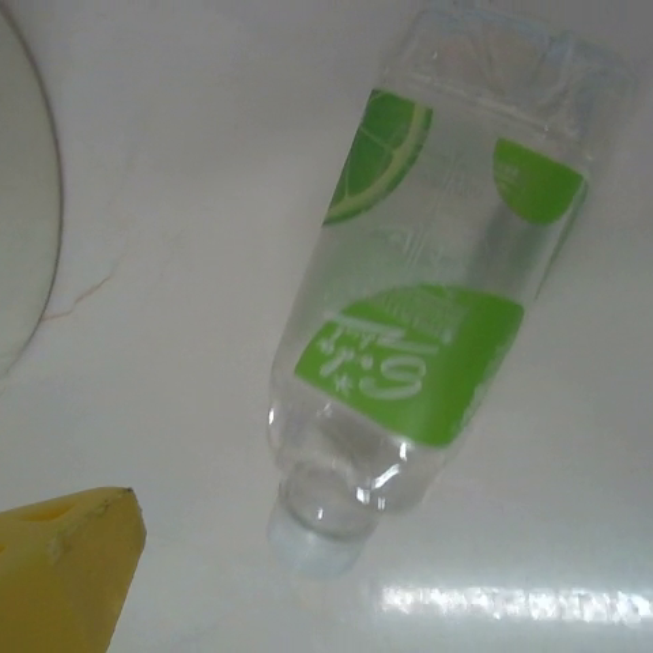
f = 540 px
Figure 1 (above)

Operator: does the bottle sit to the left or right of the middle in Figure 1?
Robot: Right
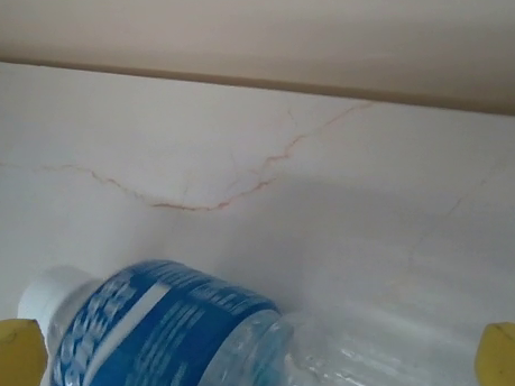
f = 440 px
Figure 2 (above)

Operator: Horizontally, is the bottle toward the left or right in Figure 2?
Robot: Left
